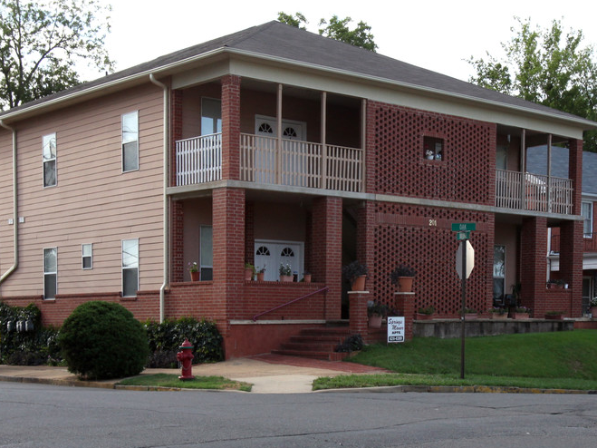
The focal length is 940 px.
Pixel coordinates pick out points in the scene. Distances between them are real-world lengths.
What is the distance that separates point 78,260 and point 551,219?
1516cm

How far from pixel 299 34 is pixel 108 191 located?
7.56 metres

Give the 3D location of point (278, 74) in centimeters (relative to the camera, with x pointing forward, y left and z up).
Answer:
(2361, 50, 374)

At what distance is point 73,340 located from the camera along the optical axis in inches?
734

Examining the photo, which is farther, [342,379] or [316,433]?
[342,379]

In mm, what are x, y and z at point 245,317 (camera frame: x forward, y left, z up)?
(22921, 1308, -2293)

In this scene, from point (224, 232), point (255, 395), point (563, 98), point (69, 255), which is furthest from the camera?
point (563, 98)

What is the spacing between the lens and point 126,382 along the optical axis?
17972 mm

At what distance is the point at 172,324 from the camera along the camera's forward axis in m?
23.3

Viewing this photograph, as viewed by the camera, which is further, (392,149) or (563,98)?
(563,98)

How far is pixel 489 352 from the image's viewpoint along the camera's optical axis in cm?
2415

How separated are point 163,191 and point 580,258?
1496cm

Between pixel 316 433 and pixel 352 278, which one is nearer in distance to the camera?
pixel 316 433

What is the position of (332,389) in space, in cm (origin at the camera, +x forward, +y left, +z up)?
(1687, -61, -296)

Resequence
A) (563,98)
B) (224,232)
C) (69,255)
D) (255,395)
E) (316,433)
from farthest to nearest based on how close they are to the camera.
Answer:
1. (563,98)
2. (69,255)
3. (224,232)
4. (255,395)
5. (316,433)

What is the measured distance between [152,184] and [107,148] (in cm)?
244

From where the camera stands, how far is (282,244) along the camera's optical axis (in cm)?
2647

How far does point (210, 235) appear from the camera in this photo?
25089 mm

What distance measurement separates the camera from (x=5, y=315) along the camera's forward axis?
28.7 metres

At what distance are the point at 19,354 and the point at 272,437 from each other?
60.6 feet

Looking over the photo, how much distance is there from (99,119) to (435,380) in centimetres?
1307

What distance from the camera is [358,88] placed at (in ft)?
83.1

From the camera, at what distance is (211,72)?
75.8 ft
